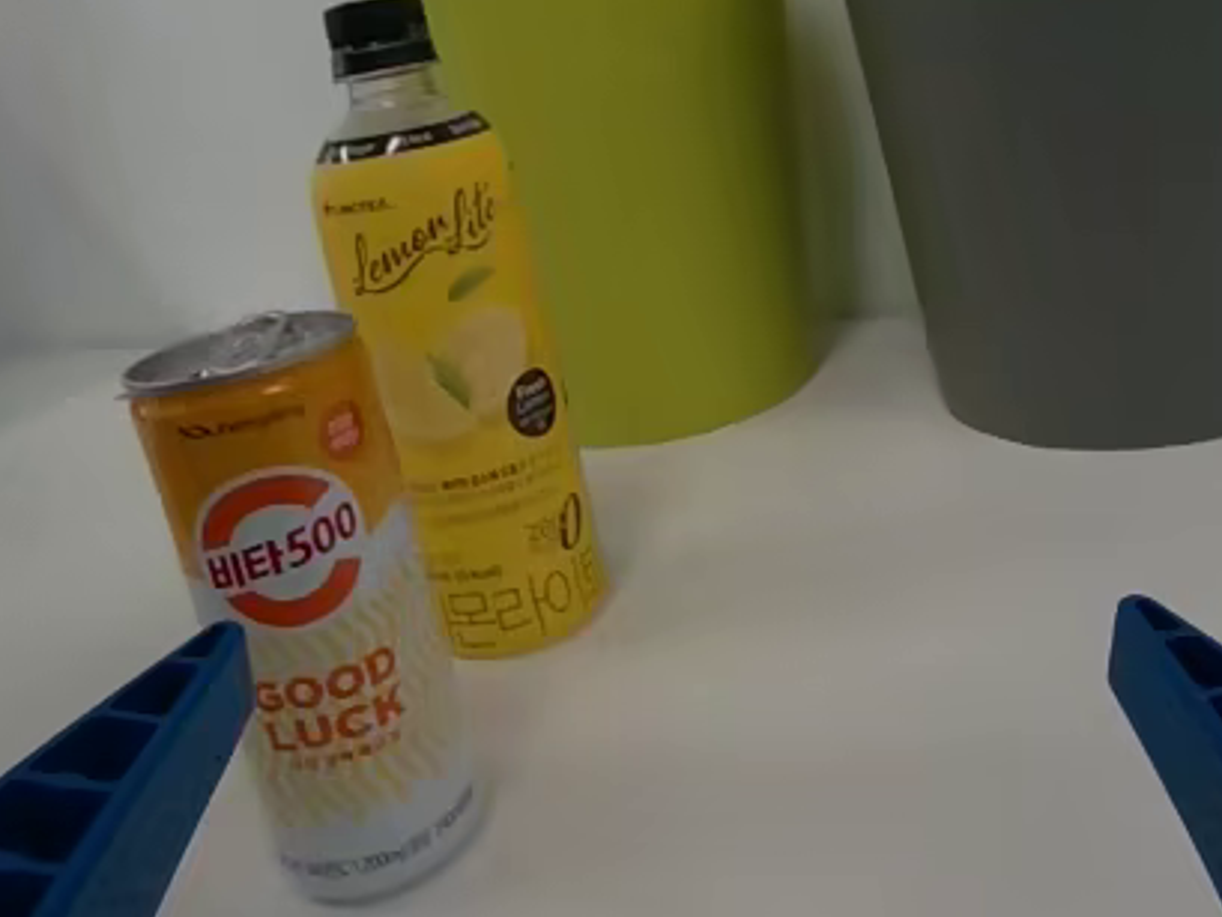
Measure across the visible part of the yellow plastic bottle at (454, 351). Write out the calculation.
Physical span ≈ 20.5 cm
Edges: (359, 0), (536, 648)
Span in the image = √((536 - 359)² + (648 - 0)²) = 672 px
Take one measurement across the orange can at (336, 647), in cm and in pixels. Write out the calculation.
Physical span ≈ 13.6 cm
Edges: (230, 327), (414, 880)
Span in the image = √((414 - 230)² + (880 - 327)²) = 583 px
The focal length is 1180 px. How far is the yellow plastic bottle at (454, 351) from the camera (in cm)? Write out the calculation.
Distance = focal length · physical span / span in the image = 1180 · 20.5 / 672 = 36.0 cm
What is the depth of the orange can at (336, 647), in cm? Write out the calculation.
Distance = focal length · physical span / span in the image = 1180 · 13.6 / 583 = 27.5 cm
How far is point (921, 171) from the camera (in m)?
0.446
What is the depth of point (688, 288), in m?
0.514
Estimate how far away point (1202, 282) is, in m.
0.410
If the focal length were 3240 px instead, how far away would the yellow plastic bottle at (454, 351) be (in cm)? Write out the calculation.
Distance = focal length · physical span / span in the image = 3240 · 20.5 / 672 = 98.8 cm
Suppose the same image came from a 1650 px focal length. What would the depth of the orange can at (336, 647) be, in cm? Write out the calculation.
Distance = focal length · physical span / span in the image = 1650 · 13.6 / 583 = 38.5 cm
